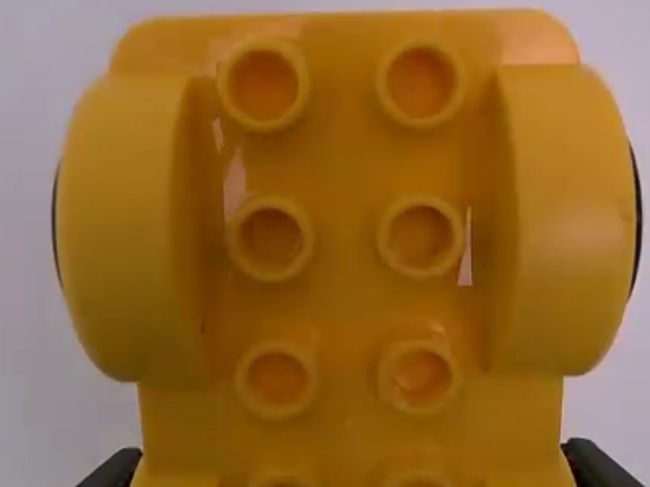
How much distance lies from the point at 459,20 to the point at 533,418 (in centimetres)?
4.6

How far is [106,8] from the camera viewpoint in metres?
0.202

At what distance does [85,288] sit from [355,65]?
1.42 inches

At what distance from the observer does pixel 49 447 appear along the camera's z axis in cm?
21.9

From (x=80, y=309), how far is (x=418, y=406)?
37mm

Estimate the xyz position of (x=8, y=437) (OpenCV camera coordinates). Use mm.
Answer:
(-108, 67, 220)

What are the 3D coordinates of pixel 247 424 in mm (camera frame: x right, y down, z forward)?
(-9, 21, 74)

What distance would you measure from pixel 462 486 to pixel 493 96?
4.5 centimetres

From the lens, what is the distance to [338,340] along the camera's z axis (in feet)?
0.237

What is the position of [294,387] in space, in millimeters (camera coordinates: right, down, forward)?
(-3, 17, 73)

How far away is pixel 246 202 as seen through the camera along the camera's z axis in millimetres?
68

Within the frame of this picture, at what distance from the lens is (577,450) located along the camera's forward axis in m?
0.085

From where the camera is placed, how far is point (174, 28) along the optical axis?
71 mm

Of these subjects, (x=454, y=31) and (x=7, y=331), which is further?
(x=7, y=331)

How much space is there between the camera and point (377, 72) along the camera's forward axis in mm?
65

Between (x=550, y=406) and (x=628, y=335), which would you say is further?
(x=628, y=335)

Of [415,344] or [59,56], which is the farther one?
[59,56]

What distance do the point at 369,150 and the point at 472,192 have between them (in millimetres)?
12

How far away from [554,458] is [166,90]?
6.1cm

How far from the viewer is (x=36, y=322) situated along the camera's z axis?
0.705 ft

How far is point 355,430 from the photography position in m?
0.074
